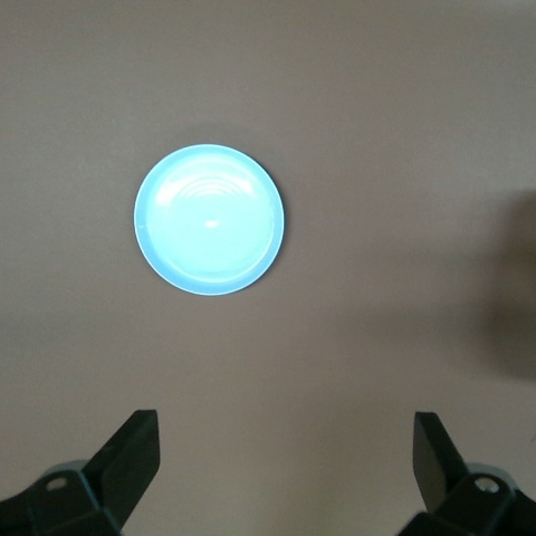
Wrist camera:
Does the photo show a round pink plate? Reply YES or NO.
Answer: NO
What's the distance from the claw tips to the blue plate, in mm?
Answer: 421 millimetres in a straight line.
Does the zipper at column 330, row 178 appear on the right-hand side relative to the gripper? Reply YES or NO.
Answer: The camera can't see the zipper from here.
